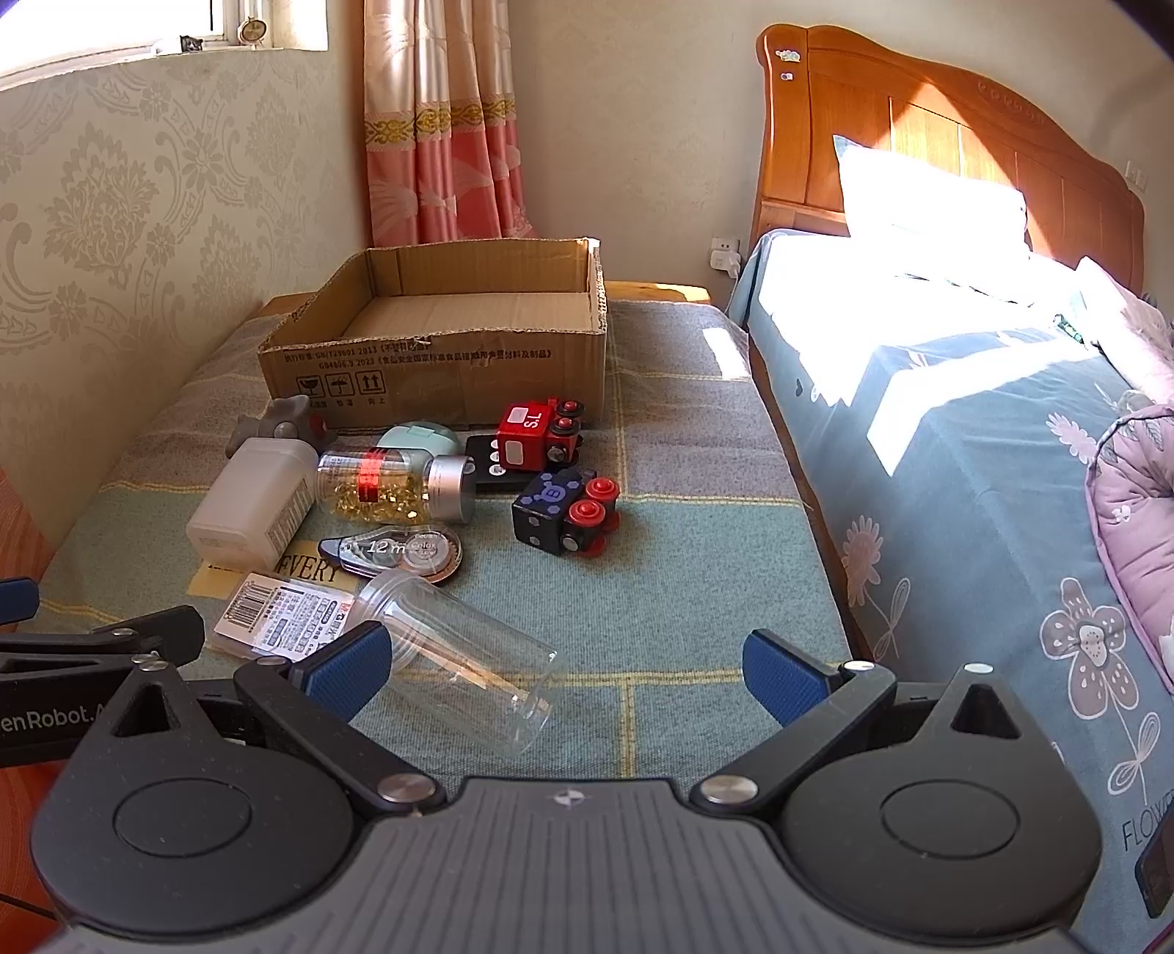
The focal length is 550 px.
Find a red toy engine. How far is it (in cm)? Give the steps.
Location: (536, 435)
Edge pixels: (498, 430), (580, 438)
Apparent span = √((580 − 498)² + (438 − 430)²) = 82 px
Actual span ≈ 5.1 cm
Distance from the camera = focal length × actual span / apparent span = 550 × 5.1 / 82 = 34.2 cm
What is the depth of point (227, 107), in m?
0.422
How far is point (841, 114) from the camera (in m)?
1.043
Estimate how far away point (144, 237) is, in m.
0.361
